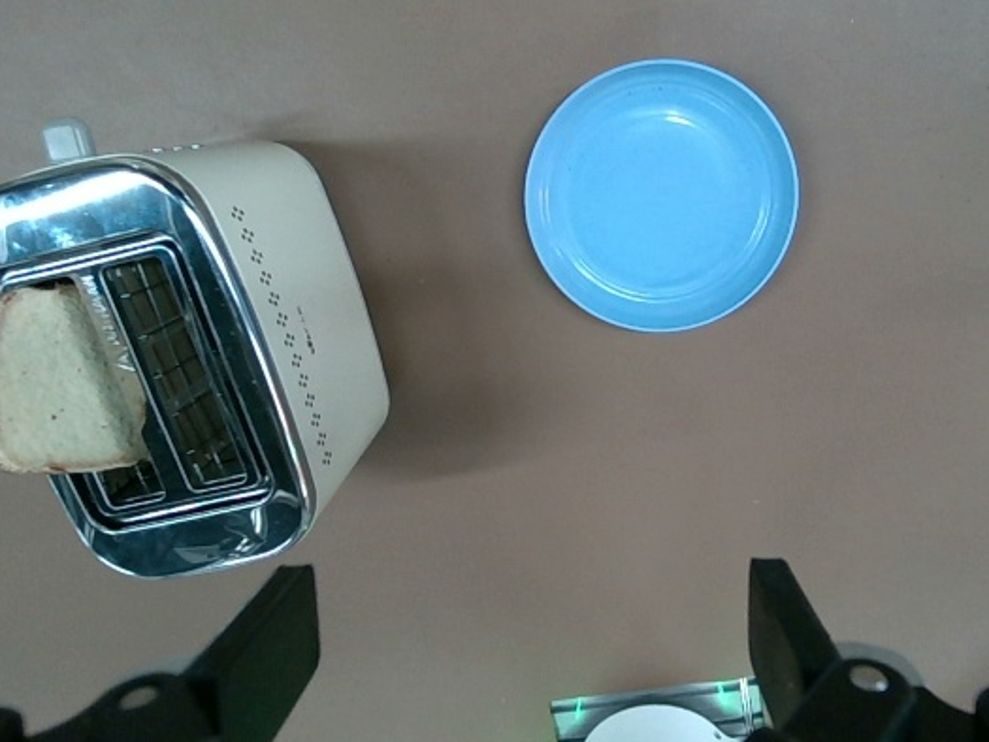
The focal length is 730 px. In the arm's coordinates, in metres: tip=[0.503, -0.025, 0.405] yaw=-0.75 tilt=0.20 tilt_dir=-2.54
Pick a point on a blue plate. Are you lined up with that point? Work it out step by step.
Blue plate: at (664, 185)
Spot straight below the gripper: (593, 236)
Gap right in the picture ≈ 0.053 m
Gap up in the picture ≈ 0.038 m
Picture right, in the arm's axes = (cos(yaw), sin(yaw)) = (cos(-0.75), sin(-0.75)) = (0.732, -0.682)
Picture up, in the arm's axes = (-sin(yaw), cos(yaw)) = (0.682, 0.732)
Move = gap right × picture right + gap up × picture up = 0.053 × (0.732, -0.682) + 0.038 × (0.682, 0.732) = (0.065, -0.008) m
Target = tip + move = (0.503, -0.025) + (0.065, -0.008) = (0.568, -0.033) m
Length of the move = √(0.065² + (-0.008)²) = 0.065 m
Lined up (within 0.02 m)? 0.065 ≥ 0.02, so no
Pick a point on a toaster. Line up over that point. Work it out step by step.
Toaster: at (204, 255)
Spot straight below the gripper: (593, 236)
Gap right in the picture ≈ -0.202 m
Gap up in the picture ≈ 0.026 m, after correcting for the viewing angle (in raw pixels, the point is below the landing spot)
Picture right, in the arm's axes = (cos(yaw), sin(yaw)) = (cos(-0.75), sin(-0.75)) = (0.732, -0.682)
Picture up, in the arm's axes = (-sin(yaw), cos(yaw)) = (0.682, 0.732)
Move = gap right × picture right + gap up × picture up = -0.202 × (0.732, -0.682) + 0.026 × (0.682, 0.732) = (-0.130, 0.157) m
Target = tip + move = (0.503, -0.025) + (-0.130, 0.157) = (0.373, 0.132) m
Length of the move = √((-0.130)² + 0.157²) = 0.204 m
Already lined up (within 0.02 m)? 0.204 ≥ 0.02, so no
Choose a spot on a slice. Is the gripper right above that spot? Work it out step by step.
Slice: at (57, 411)
Spot straight below the gripper: (593, 236)
Gap right in the picture ≈ -0.281 m
Gap up in the picture ≈ -0.052 m
Picture right, in the arm's axes = (cos(yaw), sin(yaw)) = (cos(-0.75), sin(-0.75)) = (0.732, -0.682)
Picture up, in the arm's axes = (-sin(yaw), cos(yaw)) = (0.682, 0.732)
Move = gap right × picture right + gap up × picture up = -0.281 × (0.732, -0.682) + (-0.052) × (0.682, 0.732) = (-0.241, 0.154) m
Target = tip + move = (0.503, -0.025) + (-0.241, 0.154) = (0.262, 0.129) m
Length of the move = √((-0.241)² + 0.154²) = 0.286 m
Lined up (within 0.02 m)? 0.286 ≥ 0.02, so no
